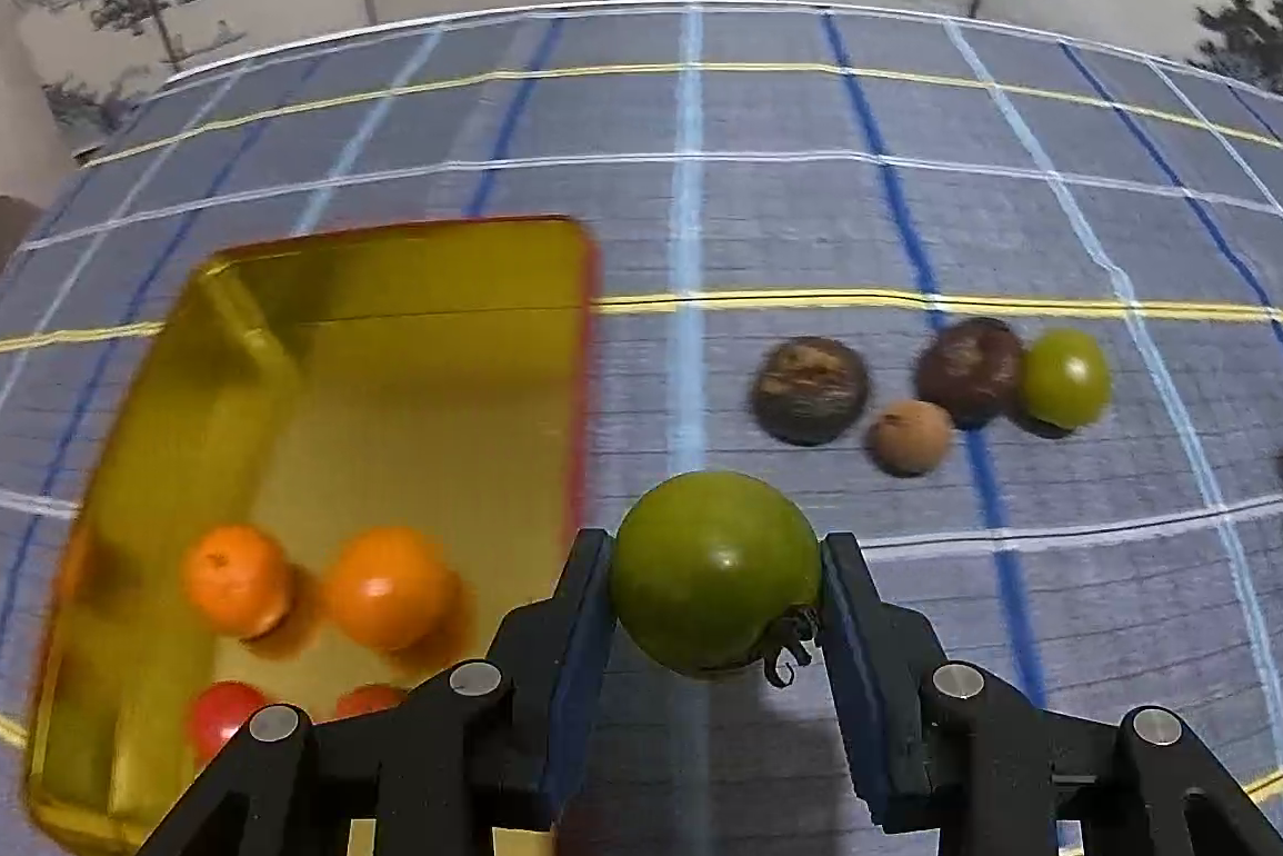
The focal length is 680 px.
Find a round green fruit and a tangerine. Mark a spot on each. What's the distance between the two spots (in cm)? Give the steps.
Round green fruit: at (712, 554), depth: about 10.3 cm
Tangerine: at (391, 584), depth: about 16.8 cm
Offset in the image plane: about 9.4 cm
Depth offset = 16.8 - 10.3 = 6.5 cm
Total distance = sqrt(offset in the image plane^2 + depth offset^2) = sqrt(9.4^2 + 6.5^2) = 11.4 cm
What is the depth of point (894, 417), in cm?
21.6
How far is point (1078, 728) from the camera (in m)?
0.07
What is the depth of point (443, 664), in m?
0.18
